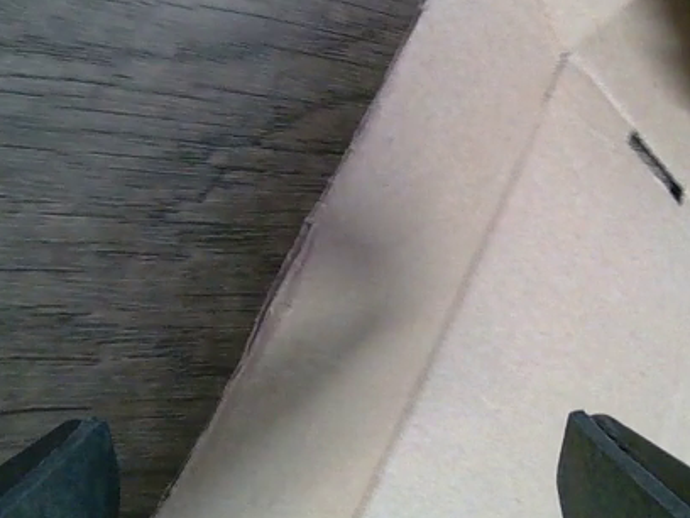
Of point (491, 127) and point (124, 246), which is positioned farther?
point (491, 127)

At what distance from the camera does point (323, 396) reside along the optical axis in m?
0.127

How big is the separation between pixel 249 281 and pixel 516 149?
6.8 centimetres

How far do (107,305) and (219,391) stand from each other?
2.5 cm

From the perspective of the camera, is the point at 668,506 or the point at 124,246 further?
the point at 124,246

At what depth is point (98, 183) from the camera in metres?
0.106

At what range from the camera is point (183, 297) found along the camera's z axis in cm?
11.5

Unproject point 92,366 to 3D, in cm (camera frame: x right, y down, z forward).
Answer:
(-4.1, 1.7, 10.8)

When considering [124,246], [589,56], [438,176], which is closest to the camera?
[124,246]

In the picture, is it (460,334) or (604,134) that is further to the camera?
(604,134)

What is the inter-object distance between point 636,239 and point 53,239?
0.140 m

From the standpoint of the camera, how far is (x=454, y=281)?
141 millimetres

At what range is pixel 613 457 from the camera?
79mm

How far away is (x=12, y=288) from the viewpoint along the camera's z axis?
10.1 cm

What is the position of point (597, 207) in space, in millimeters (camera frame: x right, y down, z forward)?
(62, -13, 163)

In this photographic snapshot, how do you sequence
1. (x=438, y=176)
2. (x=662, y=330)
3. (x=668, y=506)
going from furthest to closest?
1. (x=662, y=330)
2. (x=438, y=176)
3. (x=668, y=506)

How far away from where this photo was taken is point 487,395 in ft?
0.488

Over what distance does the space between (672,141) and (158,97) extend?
13.9cm

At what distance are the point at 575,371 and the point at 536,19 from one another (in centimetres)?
8.5

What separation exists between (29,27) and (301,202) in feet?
0.177

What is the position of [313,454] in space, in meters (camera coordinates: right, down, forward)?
(-0.006, 0.037, 0.127)

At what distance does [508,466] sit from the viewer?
154mm

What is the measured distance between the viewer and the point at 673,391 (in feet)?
0.617
